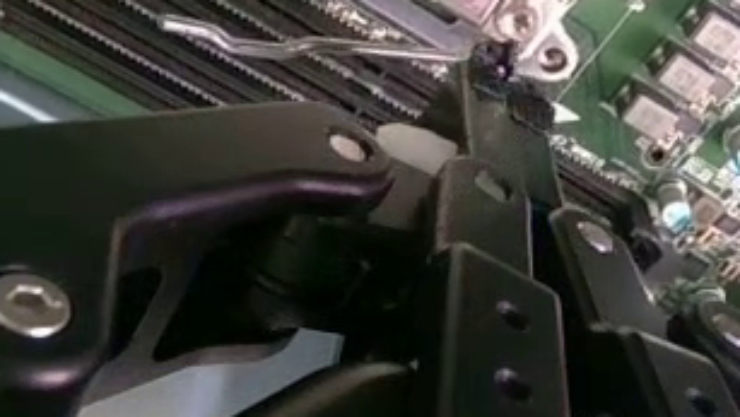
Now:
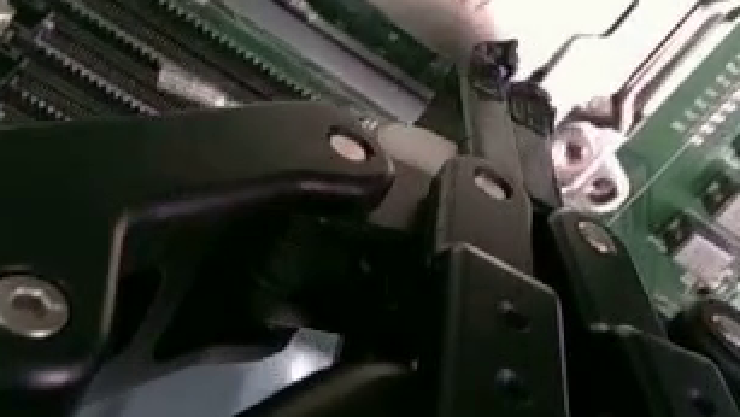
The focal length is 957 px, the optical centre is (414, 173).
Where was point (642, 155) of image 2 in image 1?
[587, 23]
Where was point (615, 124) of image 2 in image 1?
out of view
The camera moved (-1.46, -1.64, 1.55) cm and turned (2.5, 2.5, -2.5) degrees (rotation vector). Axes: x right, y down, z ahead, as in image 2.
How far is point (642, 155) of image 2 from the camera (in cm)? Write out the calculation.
Same point in image 1: (587, 23)
Lens distortion: small
Corrected for the turn = (587, 23) rotated by (-2.5, -2.5, 2.5) degrees = (549, 73)
Parallax in x = 549 − 642 = -93 px
Pixels from centre = 549 − 414 = 135 px
Depth = (focal length × move right − pixels from centre × move ahead) ÷ parallax = (957 × (-1.46) − 135 × 1.55) ÷ (-93) = (-1397.22 − 209.25) ÷ (-93) = -1606.47 ÷ (-93) = 17.3 cm
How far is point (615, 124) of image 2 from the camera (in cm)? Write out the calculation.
Same point in image 1: out of view, so can't triangulate
Depth ≈ 16.6 cm
